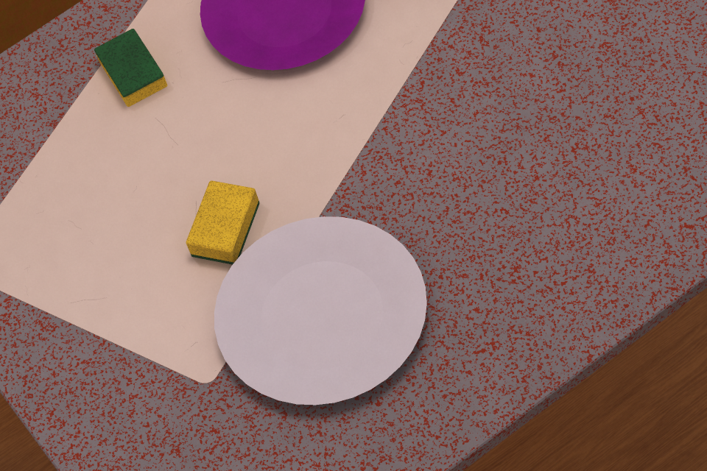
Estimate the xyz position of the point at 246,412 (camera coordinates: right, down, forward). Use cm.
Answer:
(-13.1, 21.7, 246.9)

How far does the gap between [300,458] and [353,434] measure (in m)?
0.070

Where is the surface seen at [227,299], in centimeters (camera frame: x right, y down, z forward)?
(-15.8, 8.0, 253.5)

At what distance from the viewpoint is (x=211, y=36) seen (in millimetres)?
2756

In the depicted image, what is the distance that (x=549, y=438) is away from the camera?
3.336 m

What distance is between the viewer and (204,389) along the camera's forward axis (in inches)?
98.20

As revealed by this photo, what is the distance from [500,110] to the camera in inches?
104.19

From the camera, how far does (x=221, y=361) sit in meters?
2.510

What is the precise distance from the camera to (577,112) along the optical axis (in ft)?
8.619

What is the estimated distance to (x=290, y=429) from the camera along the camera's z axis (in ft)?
8.033

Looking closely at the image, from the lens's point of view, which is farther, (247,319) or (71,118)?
(71,118)

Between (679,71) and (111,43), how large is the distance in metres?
0.770

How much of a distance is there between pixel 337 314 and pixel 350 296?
29mm

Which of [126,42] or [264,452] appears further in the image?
[126,42]

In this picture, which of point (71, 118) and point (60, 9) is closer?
point (71, 118)

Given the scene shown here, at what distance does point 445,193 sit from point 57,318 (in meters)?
0.523

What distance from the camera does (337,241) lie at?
8.406 feet
